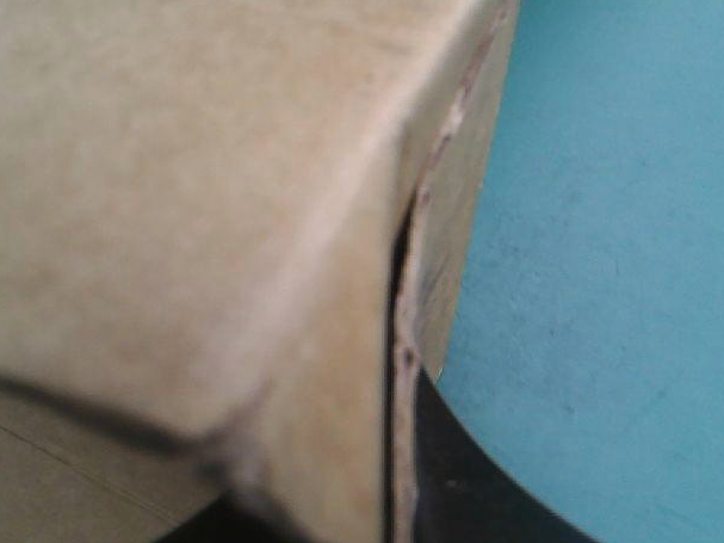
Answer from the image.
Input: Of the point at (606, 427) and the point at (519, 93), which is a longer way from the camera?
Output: The point at (519, 93) is farther.
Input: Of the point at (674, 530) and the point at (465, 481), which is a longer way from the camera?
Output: The point at (674, 530) is farther.
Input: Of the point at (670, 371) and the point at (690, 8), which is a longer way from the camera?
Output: The point at (690, 8) is farther.
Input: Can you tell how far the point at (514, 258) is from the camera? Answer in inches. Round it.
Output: About 10 in from the camera.
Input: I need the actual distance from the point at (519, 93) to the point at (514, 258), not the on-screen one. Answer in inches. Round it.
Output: Close to 3 in.
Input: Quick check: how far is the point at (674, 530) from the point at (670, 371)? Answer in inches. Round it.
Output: About 2 in, straight-line.
